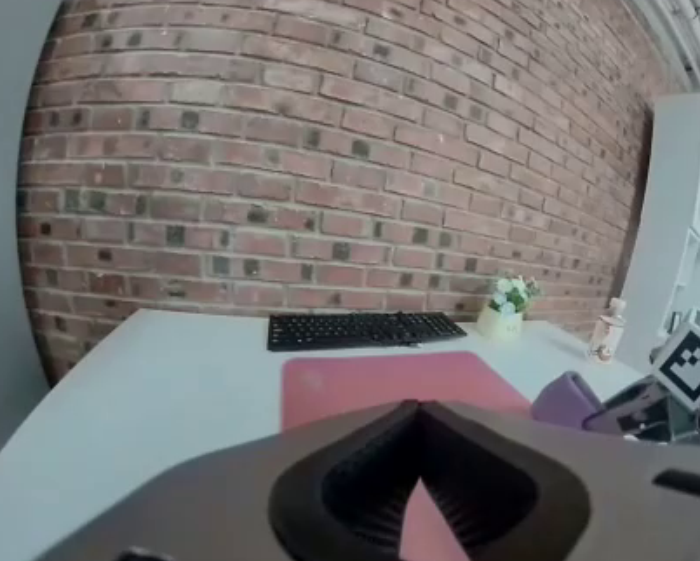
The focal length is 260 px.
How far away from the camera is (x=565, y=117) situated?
58.7cm

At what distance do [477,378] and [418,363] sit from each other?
0.12 m

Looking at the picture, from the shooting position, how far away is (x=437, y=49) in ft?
1.59

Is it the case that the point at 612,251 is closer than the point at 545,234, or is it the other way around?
the point at 545,234

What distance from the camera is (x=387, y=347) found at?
0.53m

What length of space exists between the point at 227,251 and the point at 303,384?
1.084 ft

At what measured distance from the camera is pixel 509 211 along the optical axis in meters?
0.66

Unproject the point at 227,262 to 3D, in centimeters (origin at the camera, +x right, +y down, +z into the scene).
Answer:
(-26.6, -3.8, 56.5)

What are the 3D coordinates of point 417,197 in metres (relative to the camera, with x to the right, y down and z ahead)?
(0.156, -0.202, 0.598)

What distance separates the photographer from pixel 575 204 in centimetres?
69.7

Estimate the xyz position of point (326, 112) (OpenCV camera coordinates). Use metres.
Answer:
(-0.063, -0.352, 0.506)

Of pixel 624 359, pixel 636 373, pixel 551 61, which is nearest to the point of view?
pixel 636 373

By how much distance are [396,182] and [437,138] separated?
0.508 ft

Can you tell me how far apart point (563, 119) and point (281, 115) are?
0.85 meters

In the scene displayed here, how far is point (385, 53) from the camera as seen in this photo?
477 mm

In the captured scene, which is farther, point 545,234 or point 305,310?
point 545,234

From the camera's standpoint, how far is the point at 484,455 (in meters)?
0.06

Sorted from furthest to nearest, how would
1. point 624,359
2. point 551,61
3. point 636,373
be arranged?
point 624,359 → point 551,61 → point 636,373

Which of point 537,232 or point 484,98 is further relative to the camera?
point 537,232

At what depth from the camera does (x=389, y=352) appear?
51.2cm

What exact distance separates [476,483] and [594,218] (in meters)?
1.18

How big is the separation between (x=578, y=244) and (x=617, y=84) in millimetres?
760

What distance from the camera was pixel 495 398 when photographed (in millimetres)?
377
